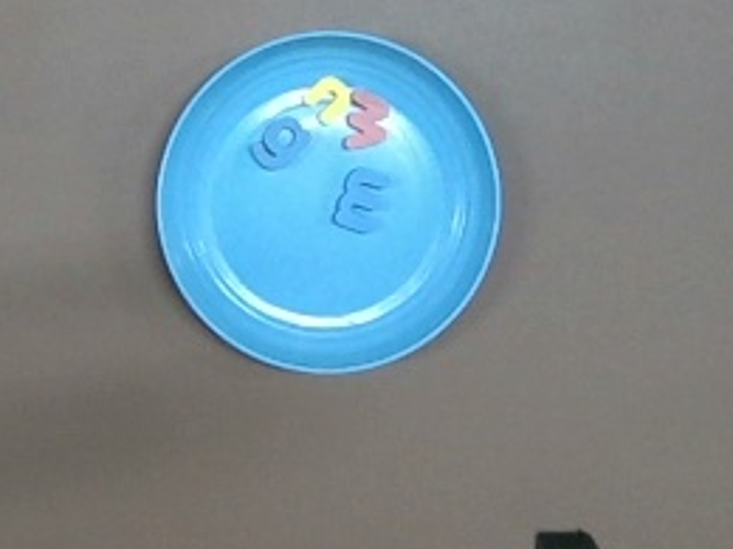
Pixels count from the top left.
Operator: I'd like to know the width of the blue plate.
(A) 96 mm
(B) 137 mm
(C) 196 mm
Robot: C
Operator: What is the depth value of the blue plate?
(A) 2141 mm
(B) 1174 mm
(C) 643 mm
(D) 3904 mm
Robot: C
